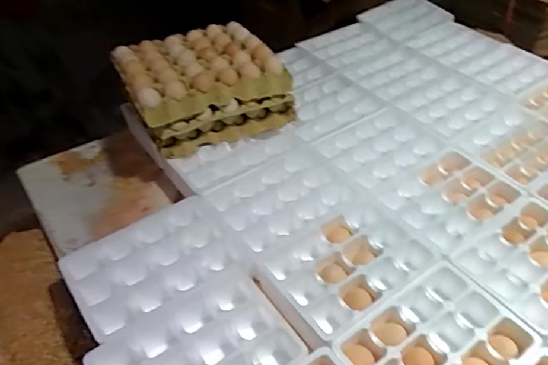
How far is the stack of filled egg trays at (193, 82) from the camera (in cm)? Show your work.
Endpoints: (134, 108), (284, 65)
Real span ≈ 32.7 cm
Span in the image = √((284 - 134)² + (108 - 65)²) = 156 px
Focal length ≈ 420 px
Distance = focal length · real span / span in the image = 420 · 32.7 / 156 = 88.0 cm
